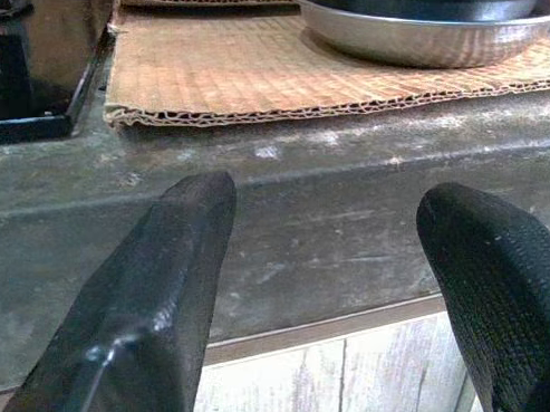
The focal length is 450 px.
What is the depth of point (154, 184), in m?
0.146
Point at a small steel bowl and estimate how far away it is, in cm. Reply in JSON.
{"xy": [404, 41], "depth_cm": 21.9}
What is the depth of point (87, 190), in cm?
14.2
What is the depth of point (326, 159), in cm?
16.4
